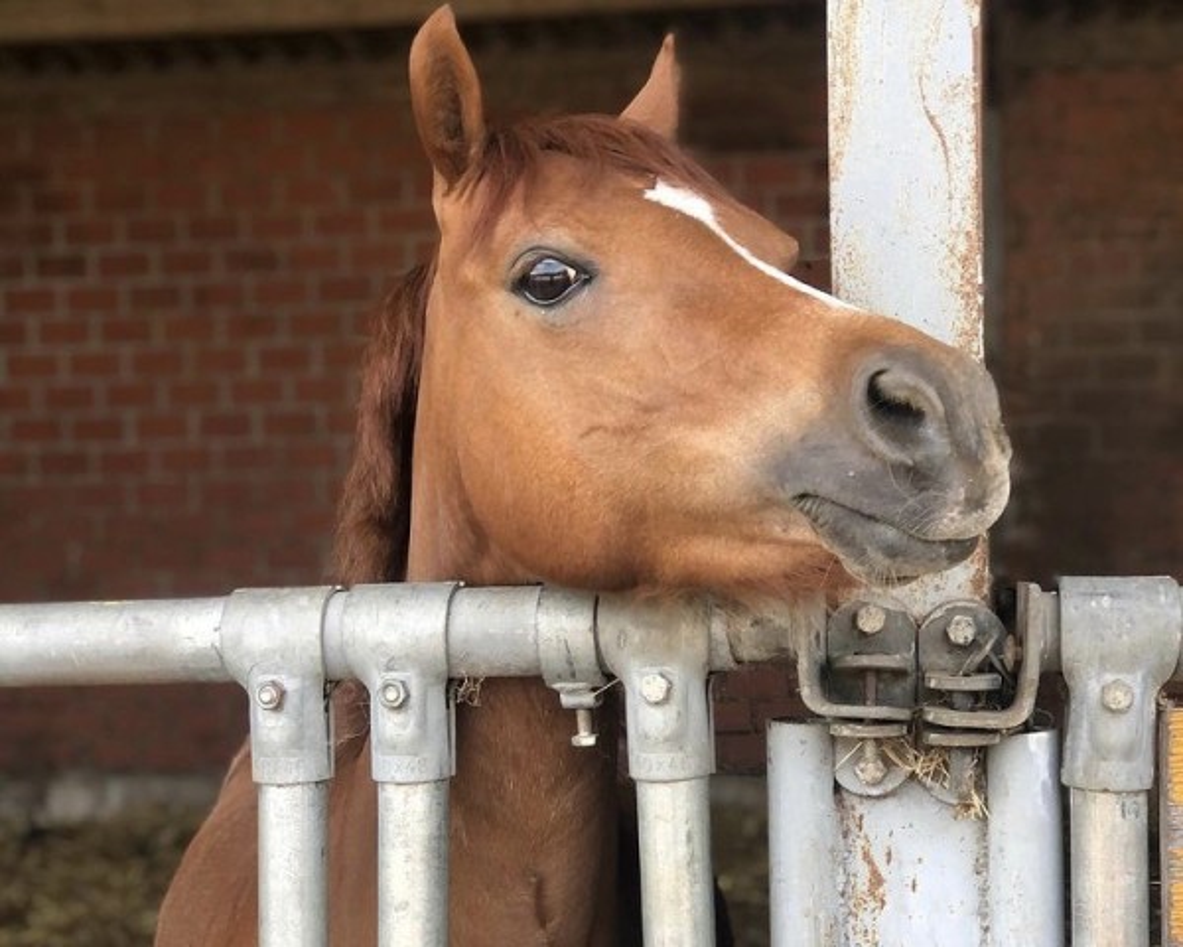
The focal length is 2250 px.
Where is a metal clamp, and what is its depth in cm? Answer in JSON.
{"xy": [1114, 675], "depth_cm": 154.1}
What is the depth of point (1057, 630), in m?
1.56
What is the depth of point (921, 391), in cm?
153.5
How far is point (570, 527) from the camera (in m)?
1.71
